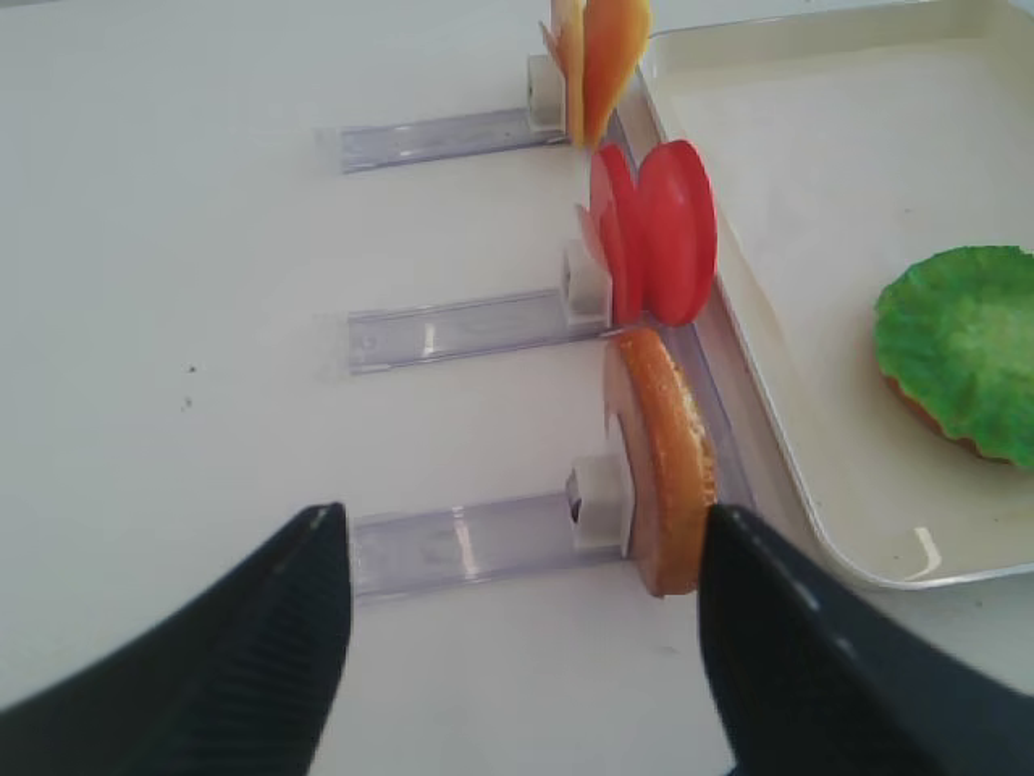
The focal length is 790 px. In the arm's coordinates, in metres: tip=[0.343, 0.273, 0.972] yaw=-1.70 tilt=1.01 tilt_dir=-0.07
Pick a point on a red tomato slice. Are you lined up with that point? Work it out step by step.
Red tomato slice: at (676, 202)
Going straight down, the gripper lands at: (568, 765)
Gap right in the picture ≈ 0.056 m
Gap up in the picture ≈ 0.198 m
Picture right, in the arm's axes = (cos(yaw), sin(yaw)) = (cos(-1.70), sin(-1.70)) = (-0.129, -0.992)
Picture up, in the arm's axes = (-sin(yaw), cos(yaw)) = (0.992, -0.129)
Move = gap right × picture right + gap up × picture up = 0.056 × (-0.129, -0.992) + 0.198 × (0.992, -0.129) = (0.189, -0.081) m
Goal = tip + move = (0.343, 0.273) + (0.189, -0.081) = (0.532, 0.192) m
Distance to move = √(0.189² + (-0.081)²) = 0.206 m
Lined up (within 0.02 m)? 0.206 ≥ 0.02, so no
